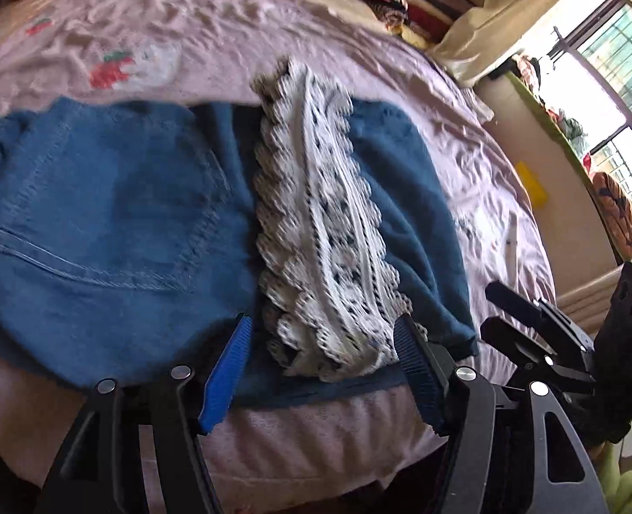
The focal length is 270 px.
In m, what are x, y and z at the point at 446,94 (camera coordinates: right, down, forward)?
(0.243, -0.303, 0.399)

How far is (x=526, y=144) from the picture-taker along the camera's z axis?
1.186m

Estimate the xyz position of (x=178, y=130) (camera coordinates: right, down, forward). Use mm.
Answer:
(-76, -69, 124)

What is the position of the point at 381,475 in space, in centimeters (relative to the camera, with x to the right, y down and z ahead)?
(4.5, 15.3, 14.1)

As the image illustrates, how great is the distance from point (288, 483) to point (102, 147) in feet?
0.668

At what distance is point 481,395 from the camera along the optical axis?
0.200ft

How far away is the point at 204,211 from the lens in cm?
11.9

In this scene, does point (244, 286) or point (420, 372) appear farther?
point (244, 286)

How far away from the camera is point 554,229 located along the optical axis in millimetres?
1086

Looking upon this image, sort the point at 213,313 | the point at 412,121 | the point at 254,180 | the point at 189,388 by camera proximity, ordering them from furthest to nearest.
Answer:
the point at 412,121 → the point at 254,180 → the point at 213,313 → the point at 189,388

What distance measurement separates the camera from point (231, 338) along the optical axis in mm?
95

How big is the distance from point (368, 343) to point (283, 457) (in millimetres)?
78

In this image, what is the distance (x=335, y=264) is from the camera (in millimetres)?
133

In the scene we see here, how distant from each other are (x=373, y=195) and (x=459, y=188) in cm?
16.3

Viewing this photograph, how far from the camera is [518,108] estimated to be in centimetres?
118.8

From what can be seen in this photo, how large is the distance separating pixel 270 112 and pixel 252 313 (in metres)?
0.111

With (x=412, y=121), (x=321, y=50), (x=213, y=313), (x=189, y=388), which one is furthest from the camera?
(x=321, y=50)

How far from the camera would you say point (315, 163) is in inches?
5.62

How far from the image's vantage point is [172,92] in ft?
0.522

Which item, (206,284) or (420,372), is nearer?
(420,372)

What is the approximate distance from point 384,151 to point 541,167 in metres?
1.644

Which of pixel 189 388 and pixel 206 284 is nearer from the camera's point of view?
pixel 189 388

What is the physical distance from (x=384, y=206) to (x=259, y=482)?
183mm
